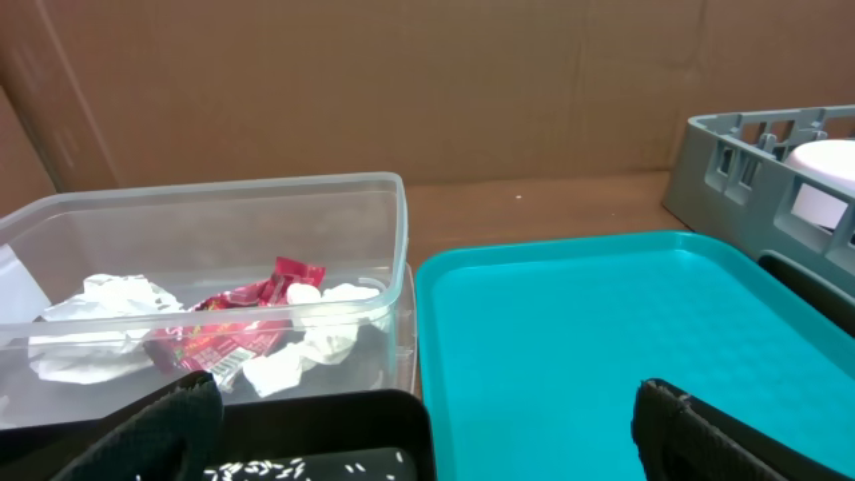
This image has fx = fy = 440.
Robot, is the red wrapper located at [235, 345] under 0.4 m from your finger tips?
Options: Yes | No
Yes
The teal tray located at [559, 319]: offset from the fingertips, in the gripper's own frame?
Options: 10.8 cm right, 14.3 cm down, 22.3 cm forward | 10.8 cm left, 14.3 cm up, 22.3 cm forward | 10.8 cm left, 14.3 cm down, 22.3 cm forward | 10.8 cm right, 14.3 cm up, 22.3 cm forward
10.8 cm right, 14.3 cm down, 22.3 cm forward
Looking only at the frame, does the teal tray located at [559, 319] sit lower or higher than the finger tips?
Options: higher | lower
higher
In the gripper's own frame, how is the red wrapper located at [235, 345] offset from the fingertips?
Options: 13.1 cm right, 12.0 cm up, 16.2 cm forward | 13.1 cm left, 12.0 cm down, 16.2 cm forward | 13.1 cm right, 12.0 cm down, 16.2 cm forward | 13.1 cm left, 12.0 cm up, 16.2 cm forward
13.1 cm left, 12.0 cm down, 16.2 cm forward
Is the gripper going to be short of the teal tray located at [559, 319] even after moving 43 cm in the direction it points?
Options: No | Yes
No
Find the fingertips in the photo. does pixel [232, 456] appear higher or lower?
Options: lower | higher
lower
